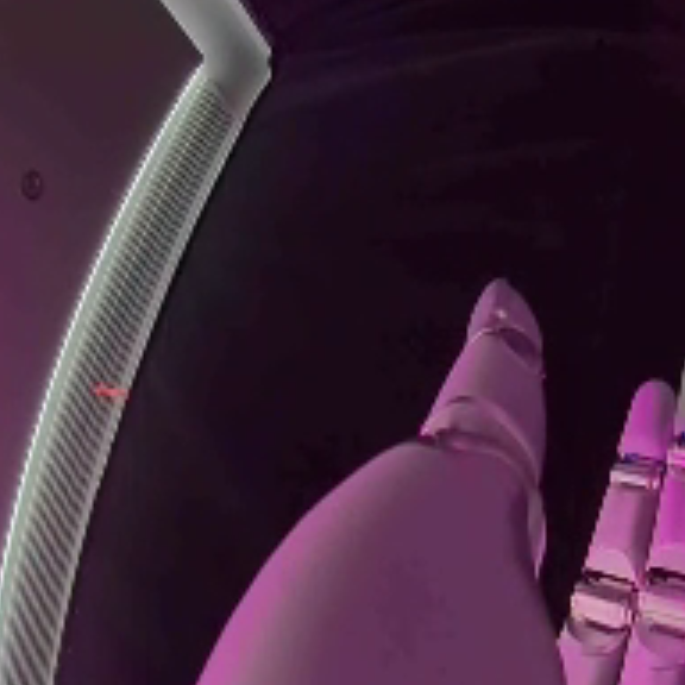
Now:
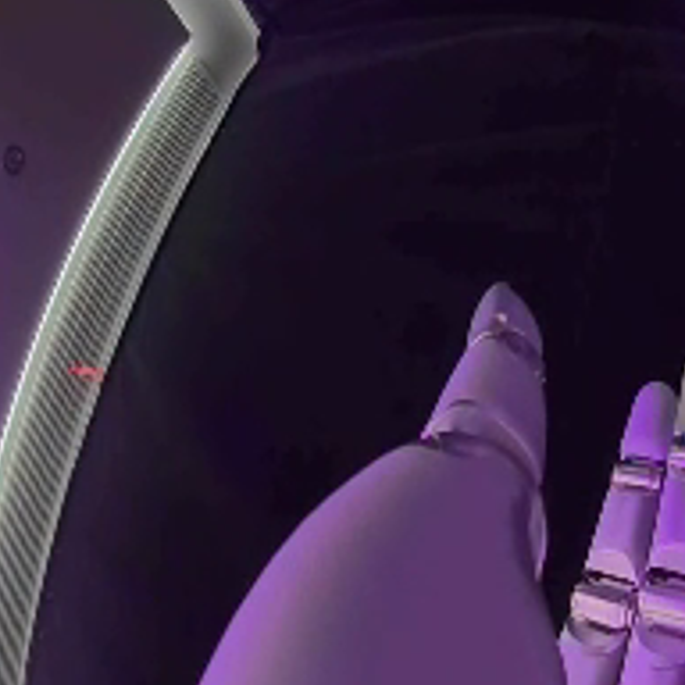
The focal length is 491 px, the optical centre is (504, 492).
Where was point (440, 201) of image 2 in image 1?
[454, 216]
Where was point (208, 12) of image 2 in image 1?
[220, 33]
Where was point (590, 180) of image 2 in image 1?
[602, 190]
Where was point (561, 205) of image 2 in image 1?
[574, 216]
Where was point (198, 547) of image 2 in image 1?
[222, 562]
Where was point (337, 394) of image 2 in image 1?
[357, 409]
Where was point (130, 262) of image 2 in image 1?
[149, 282]
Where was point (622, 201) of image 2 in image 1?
[634, 211]
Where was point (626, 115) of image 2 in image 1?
[636, 124]
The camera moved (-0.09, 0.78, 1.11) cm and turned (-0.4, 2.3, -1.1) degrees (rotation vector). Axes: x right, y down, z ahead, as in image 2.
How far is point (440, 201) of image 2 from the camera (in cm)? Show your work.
Match in image 1: (454, 216)
Lens distortion: too large to triangulate
Depth: about 82.8 cm
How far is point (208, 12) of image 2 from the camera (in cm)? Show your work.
Match in image 1: (220, 33)
Lens distortion: too large to triangulate
Depth: about 116.2 cm
